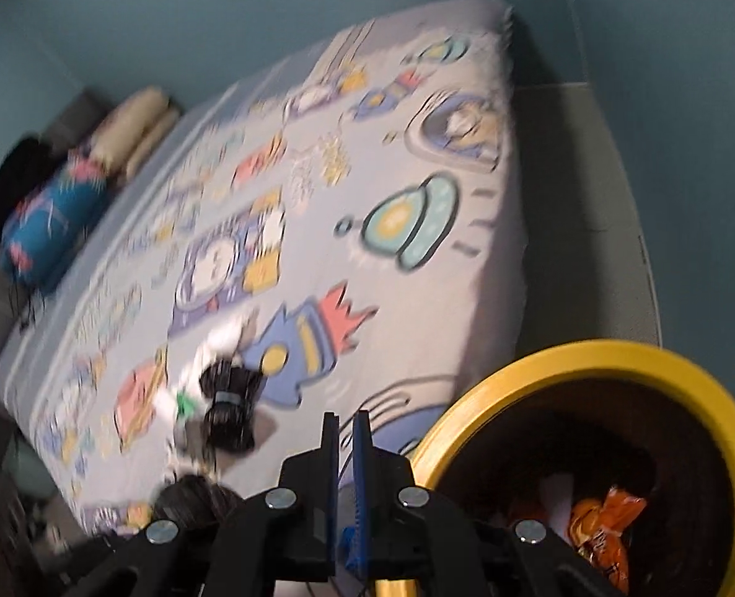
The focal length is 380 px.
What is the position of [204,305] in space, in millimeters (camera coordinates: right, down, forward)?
(-268, 9, 588)

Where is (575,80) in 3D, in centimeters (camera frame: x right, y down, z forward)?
(88.5, -93.2, 124.0)

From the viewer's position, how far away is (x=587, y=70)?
3.787 ft

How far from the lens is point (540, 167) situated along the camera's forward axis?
107.8 centimetres

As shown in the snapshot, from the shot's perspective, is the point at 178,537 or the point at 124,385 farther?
the point at 124,385

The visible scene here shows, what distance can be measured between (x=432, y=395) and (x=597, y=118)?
1.333 m

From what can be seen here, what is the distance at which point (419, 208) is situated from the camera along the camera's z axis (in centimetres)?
47.7

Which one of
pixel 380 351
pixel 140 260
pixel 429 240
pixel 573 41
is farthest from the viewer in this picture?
pixel 573 41

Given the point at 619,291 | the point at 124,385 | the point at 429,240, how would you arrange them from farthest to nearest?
the point at 619,291, the point at 124,385, the point at 429,240

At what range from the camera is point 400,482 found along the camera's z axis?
90 mm

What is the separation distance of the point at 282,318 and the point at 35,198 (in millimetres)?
1600

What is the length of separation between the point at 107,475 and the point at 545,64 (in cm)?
188.0

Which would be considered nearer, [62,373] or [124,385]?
[124,385]

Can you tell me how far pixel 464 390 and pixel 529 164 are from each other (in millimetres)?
1022

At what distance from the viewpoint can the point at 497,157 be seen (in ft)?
1.696

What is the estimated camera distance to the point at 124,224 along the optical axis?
3.765 ft

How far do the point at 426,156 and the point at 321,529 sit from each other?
0.541 m

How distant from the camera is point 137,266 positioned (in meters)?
0.838

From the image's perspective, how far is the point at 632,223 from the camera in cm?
82.8

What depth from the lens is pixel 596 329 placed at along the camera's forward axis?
2.427 ft

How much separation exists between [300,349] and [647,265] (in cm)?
84.4

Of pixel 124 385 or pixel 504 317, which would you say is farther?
pixel 124 385

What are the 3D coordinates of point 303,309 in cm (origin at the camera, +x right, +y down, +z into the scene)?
(-8.0, 1.3, 47.1)
